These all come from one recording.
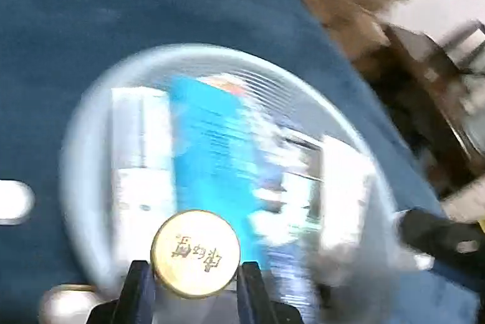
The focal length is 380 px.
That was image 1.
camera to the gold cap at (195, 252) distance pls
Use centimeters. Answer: 12.3
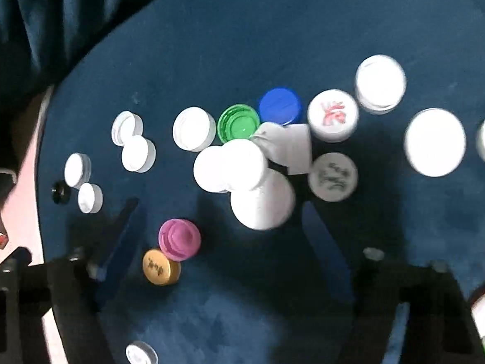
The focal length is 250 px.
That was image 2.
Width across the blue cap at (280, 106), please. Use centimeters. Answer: 2.7
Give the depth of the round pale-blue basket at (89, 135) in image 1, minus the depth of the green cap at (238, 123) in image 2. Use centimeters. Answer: 5.7
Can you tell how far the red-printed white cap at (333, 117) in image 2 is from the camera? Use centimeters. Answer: 13.6
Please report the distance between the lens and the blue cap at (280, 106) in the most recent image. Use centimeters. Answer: 15.2
